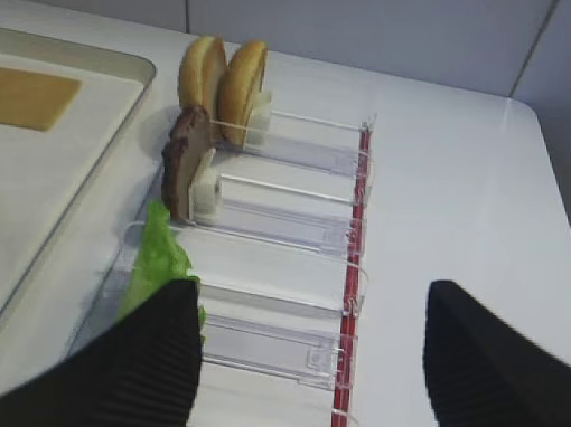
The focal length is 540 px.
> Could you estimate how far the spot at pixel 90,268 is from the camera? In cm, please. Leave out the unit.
42.0
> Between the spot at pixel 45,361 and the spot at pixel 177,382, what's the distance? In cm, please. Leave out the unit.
30.1
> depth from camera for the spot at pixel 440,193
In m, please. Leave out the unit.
0.523
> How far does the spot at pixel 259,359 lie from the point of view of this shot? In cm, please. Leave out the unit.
38.3
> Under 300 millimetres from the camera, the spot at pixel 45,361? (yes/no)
No.
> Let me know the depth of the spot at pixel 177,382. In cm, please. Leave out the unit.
10.6
